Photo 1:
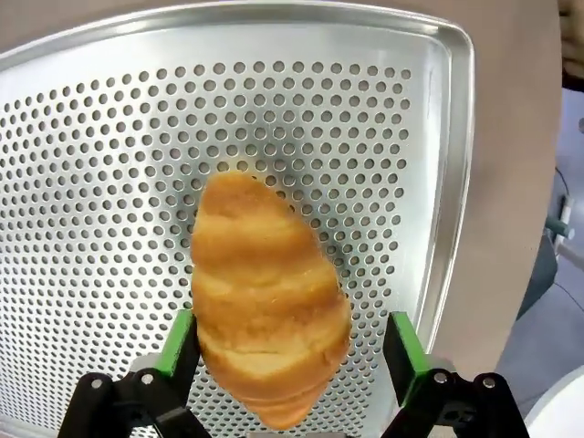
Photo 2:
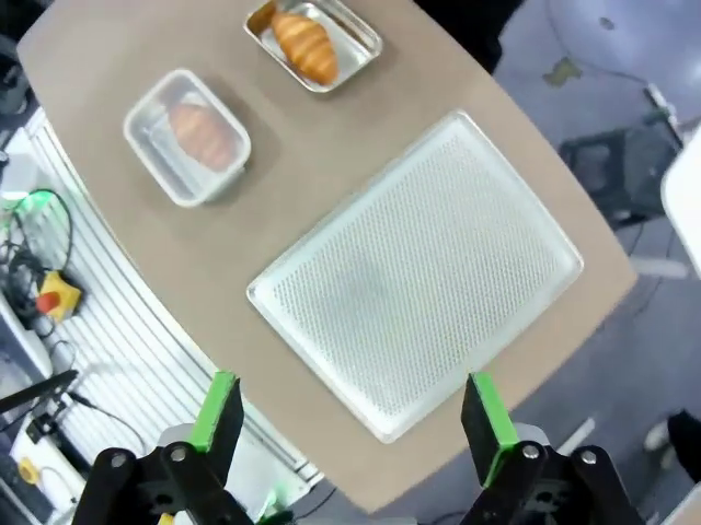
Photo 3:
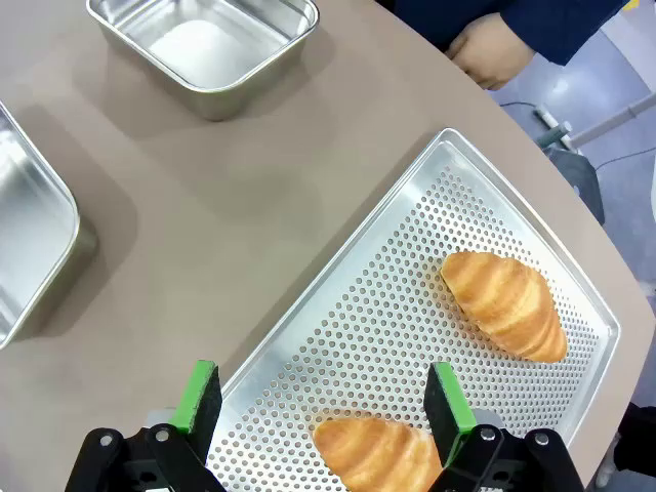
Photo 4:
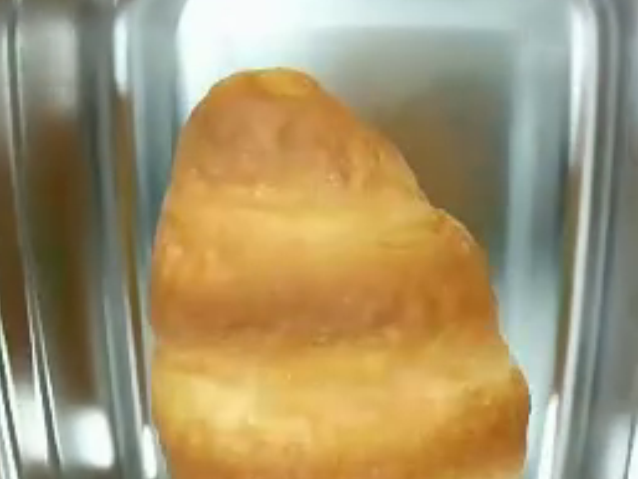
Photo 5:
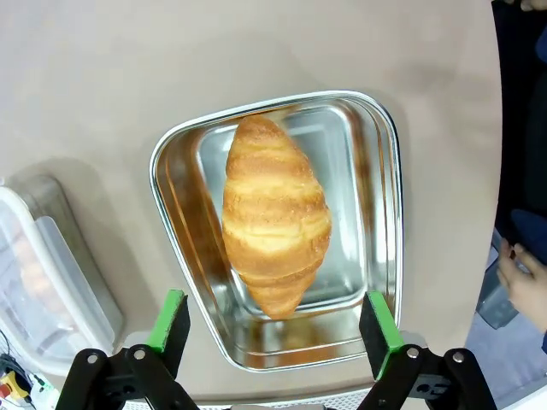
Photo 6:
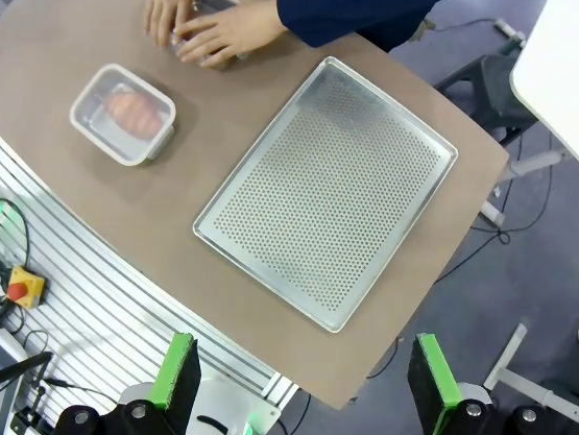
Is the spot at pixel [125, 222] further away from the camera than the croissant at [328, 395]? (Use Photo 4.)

yes

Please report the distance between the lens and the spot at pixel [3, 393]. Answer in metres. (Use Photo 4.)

0.160 meters

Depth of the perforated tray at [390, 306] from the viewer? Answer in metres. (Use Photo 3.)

0.275 meters

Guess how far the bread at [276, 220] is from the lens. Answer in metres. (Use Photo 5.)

0.169 meters

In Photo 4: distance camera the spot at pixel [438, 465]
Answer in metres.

0.102 meters

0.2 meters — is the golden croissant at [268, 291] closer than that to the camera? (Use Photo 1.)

yes

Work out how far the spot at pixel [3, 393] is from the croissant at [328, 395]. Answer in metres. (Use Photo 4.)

0.086 meters

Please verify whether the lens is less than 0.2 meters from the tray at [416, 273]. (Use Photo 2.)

no

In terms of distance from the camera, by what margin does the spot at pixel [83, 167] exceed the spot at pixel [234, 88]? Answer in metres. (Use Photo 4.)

0.073 meters

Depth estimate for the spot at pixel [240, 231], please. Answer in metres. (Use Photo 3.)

0.262 meters

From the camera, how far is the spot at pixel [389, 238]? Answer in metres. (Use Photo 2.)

0.543 meters

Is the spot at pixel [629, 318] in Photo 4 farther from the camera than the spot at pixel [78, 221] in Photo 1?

yes

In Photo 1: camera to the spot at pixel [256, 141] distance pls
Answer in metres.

0.136 meters

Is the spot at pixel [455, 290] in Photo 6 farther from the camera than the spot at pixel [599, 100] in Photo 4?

yes

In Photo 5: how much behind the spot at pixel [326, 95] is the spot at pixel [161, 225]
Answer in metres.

0.092 meters

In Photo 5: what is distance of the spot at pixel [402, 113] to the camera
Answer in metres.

0.187 meters

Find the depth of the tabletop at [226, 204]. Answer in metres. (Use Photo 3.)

0.263 meters

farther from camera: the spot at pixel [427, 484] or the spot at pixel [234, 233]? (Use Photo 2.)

the spot at pixel [427, 484]

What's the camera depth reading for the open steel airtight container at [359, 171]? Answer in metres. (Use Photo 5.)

0.197 meters

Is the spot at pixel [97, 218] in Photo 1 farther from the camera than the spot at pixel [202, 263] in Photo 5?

no

